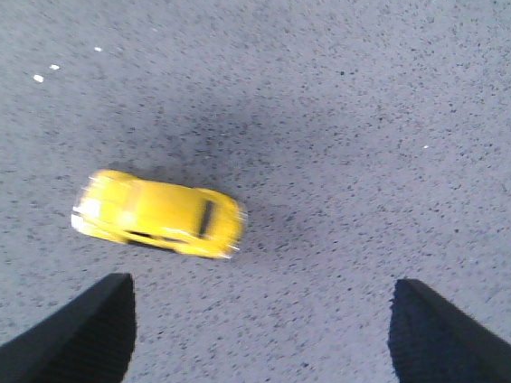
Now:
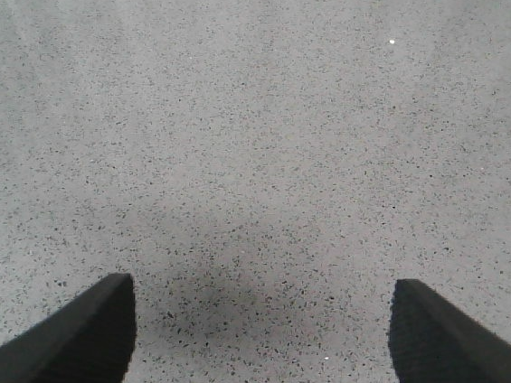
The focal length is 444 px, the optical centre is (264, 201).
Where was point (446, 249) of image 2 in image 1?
hidden
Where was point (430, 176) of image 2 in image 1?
[453, 232]
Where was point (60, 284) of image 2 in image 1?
hidden
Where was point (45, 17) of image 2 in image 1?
out of view
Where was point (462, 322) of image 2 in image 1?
on the gripper
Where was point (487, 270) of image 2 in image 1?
hidden
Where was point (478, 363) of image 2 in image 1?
on the gripper
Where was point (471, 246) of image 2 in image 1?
hidden
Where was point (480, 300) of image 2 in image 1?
out of view
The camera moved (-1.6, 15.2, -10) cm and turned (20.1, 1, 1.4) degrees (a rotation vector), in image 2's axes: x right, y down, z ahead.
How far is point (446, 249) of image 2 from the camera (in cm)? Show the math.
In image 1: hidden, so can't triangulate
Estimated depth ≈ 36.0 cm
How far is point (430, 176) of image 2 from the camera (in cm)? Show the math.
In image 1: (453, 232)
Lens distortion: small
Corrected for the turn = (453, 232) rotated by (-20.1, -1, -1.4) degrees = (463, 393)
Shift in y = 393 - 176 = 217 px
Pixels from centre = 393 - 201 = 192 px
Depth = (focal length * move down - pixels from centre * move ahead) / shift = (444 * 15.2 - 192 * (-10)) / 217 = (6748.8 - (-1920)) / 217 = 8668.8 / 217 = 39.9 cm
